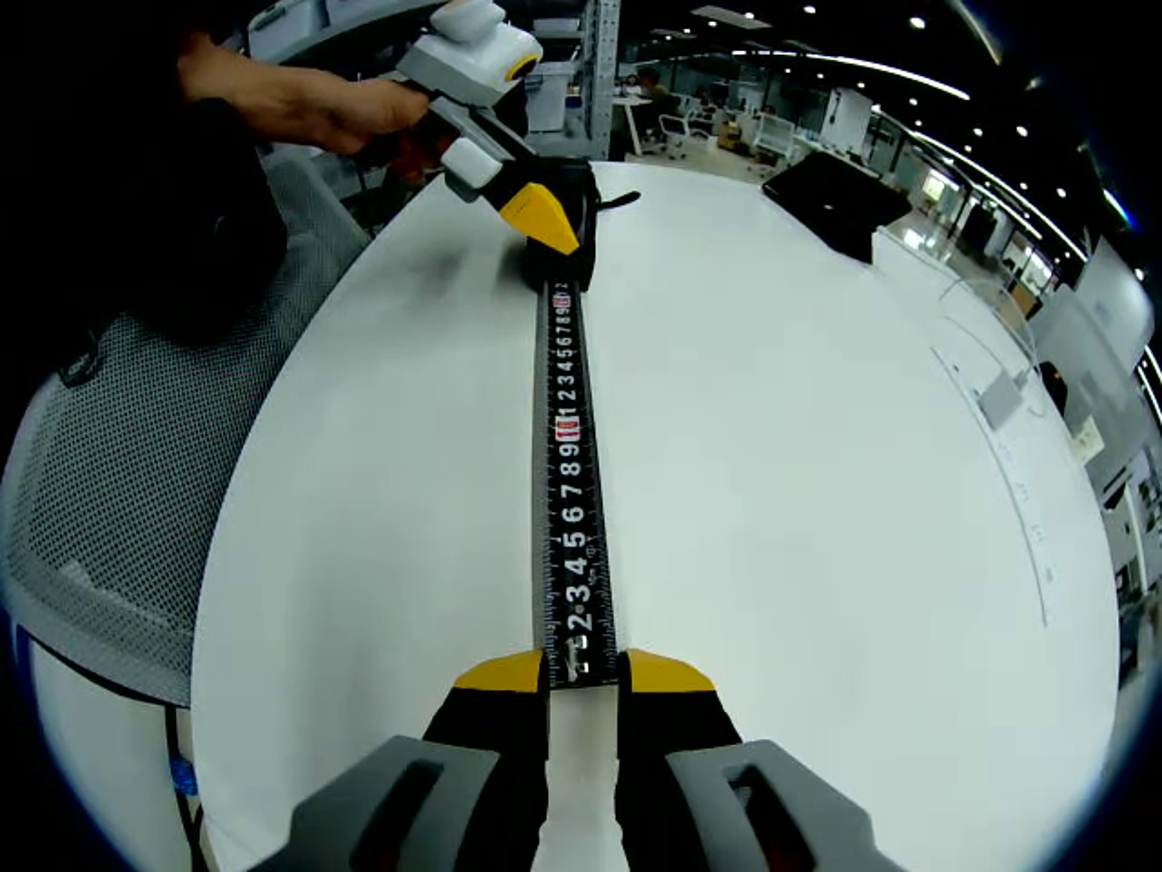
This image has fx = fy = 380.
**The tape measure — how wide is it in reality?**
0.025 metres

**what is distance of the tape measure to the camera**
0.111 metres

